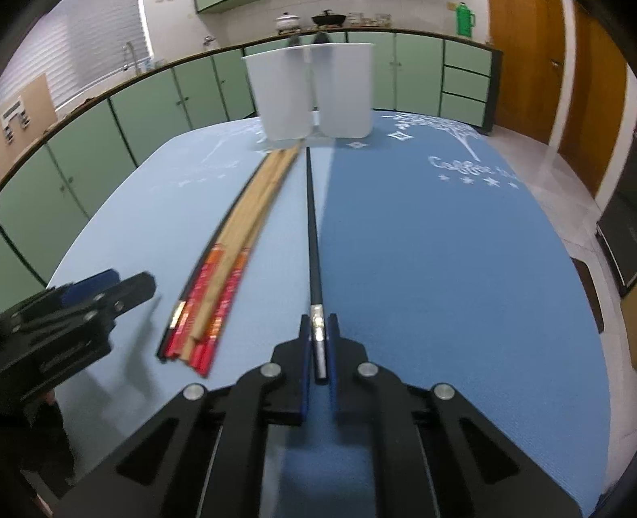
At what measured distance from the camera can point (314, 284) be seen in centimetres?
13.9

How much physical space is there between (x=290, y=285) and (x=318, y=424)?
0.081 meters

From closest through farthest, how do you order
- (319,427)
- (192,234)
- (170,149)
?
(319,427)
(192,234)
(170,149)

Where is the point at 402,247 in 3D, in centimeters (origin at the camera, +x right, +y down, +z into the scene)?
(5.6, -0.8, 15.8)

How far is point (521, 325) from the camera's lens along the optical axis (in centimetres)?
10.9

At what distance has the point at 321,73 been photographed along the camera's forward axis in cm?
21.6

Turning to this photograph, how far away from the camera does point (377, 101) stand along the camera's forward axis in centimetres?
168.1

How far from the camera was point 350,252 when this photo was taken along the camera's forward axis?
15.9 centimetres

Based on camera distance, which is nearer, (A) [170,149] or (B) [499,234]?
(B) [499,234]

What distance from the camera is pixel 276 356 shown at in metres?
0.088

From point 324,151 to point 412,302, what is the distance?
0.646 feet

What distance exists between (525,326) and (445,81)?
6.642 ft

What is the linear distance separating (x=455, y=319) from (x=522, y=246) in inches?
3.93

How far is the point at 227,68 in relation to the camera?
4.904 feet

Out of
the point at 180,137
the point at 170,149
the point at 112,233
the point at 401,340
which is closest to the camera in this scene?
the point at 401,340

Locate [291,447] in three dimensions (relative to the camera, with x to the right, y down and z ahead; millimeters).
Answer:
(-12, 85, 88)

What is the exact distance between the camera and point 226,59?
145.1 centimetres

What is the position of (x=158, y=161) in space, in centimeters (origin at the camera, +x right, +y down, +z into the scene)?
(-26.9, -16.5, 33.0)

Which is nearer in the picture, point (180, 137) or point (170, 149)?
point (170, 149)

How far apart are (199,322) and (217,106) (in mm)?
2038

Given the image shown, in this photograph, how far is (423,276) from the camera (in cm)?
14.1

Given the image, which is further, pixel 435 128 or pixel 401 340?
pixel 435 128

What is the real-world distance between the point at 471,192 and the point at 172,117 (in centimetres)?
172.2
